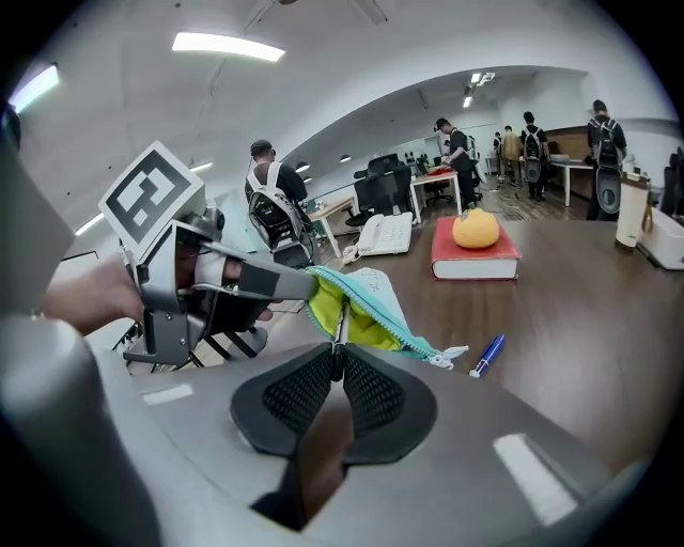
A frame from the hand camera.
deeper object, the spot at (324, 215) vs the spot at (282, 153) ... The spot at (282, 153)
distance the spot at (451, 192) to the spot at (282, 153) ... 3.87 meters
distance camera to the spot at (451, 192) ... 3.07 meters
the spot at (389, 378)–the spot at (324, 215) distance ... 2.37 meters
the spot at (439, 345) camera depth ... 0.20 meters
range the spot at (436, 175) to the spot at (439, 345) ... 2.94 meters
